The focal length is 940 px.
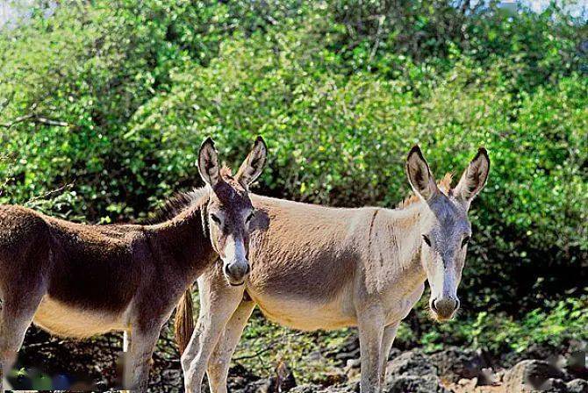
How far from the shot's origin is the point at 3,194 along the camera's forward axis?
10.3m

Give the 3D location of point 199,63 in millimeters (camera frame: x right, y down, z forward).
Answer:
(-1459, -2057, 14555)

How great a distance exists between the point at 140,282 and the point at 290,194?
6166 millimetres

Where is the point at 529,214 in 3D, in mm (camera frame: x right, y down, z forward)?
(3273, 250, 13070)

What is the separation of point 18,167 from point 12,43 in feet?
11.9

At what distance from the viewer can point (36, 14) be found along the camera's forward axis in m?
14.0

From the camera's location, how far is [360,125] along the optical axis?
39.8ft

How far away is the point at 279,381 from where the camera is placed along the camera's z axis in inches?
370

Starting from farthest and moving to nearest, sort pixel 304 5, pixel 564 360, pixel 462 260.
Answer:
pixel 304 5 → pixel 564 360 → pixel 462 260

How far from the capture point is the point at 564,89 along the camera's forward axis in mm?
14672

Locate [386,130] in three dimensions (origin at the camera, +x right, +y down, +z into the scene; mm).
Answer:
(1209, -865, 12281)

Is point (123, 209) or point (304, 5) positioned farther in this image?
point (304, 5)

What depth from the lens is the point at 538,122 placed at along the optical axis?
13.7 m

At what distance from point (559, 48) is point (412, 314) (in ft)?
21.1

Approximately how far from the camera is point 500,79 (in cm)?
1451

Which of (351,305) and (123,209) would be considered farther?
(123,209)

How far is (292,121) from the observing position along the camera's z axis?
469 inches

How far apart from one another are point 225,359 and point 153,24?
301 inches

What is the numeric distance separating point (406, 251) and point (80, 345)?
160 inches

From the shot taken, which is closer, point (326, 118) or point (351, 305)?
point (351, 305)

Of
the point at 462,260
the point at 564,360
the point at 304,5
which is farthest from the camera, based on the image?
the point at 304,5

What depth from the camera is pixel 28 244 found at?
5.83 metres

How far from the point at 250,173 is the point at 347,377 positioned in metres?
4.58
